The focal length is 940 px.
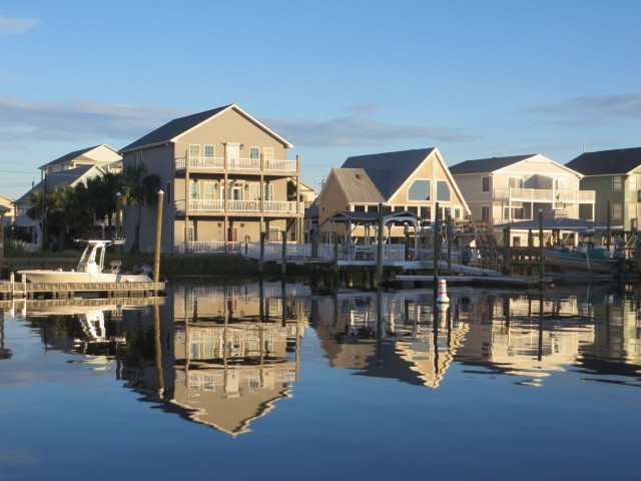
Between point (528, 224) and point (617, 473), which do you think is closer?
point (617, 473)

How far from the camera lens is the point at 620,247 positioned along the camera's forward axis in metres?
69.8

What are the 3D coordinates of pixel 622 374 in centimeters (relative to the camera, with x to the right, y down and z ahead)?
(652, 289, 2030)

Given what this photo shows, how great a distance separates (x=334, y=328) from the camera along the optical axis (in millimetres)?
29812

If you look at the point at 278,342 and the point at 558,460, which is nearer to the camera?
the point at 558,460

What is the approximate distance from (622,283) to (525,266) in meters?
13.4

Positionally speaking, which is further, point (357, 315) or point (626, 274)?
point (626, 274)

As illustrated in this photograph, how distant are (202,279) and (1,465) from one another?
152 ft

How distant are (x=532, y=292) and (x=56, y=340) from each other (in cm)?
2965

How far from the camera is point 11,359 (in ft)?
71.9

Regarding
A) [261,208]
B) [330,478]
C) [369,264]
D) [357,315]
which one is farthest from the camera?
[261,208]

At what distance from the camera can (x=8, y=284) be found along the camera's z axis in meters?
40.7

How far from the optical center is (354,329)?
29484mm

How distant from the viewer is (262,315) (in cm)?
3416

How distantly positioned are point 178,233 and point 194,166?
5.23 m

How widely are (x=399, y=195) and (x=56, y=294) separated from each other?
42705 millimetres

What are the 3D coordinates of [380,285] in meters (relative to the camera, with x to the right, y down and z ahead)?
(3.16, 2.36, 49.81)

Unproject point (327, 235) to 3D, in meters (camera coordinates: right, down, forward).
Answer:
(0.55, -0.38, 79.31)

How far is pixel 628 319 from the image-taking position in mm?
34156

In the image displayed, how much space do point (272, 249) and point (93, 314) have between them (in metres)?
30.9

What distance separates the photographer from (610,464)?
41.5ft

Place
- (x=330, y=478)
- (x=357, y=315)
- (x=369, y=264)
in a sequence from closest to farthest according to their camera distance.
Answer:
(x=330, y=478) → (x=357, y=315) → (x=369, y=264)

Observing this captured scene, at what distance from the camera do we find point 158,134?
7500 centimetres
